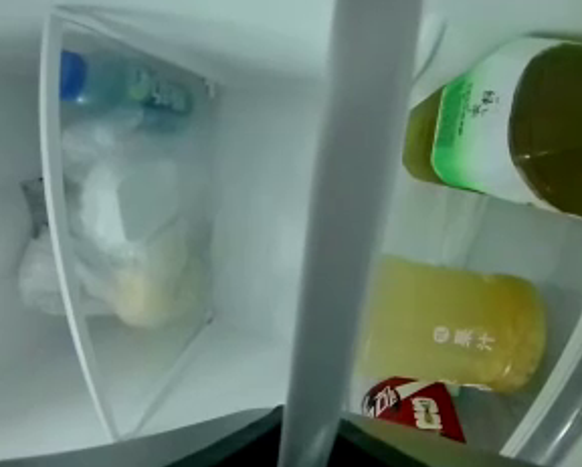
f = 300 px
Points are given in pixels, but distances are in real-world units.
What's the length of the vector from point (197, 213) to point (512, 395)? 42.5 cm
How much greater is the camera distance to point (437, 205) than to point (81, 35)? 20.6 cm
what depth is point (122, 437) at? 28.0 cm
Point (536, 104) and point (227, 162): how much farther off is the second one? 34.5 cm
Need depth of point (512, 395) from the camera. 19.7 cm
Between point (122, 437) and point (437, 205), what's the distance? 49.3 cm
